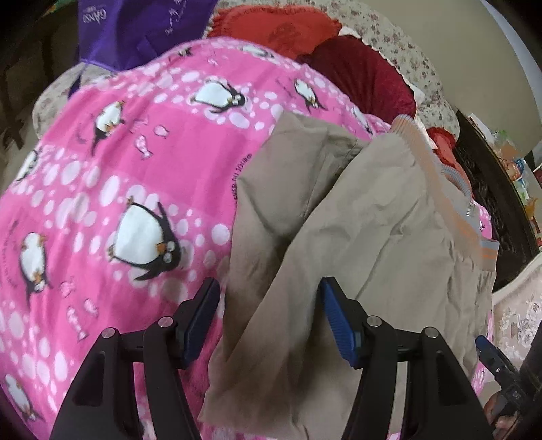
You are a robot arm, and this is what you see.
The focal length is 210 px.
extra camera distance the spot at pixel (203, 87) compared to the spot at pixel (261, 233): 3.3cm
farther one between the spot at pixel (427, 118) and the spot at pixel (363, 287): the spot at pixel (427, 118)
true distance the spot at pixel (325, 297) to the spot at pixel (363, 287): 3.4cm
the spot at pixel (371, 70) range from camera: 44.8cm
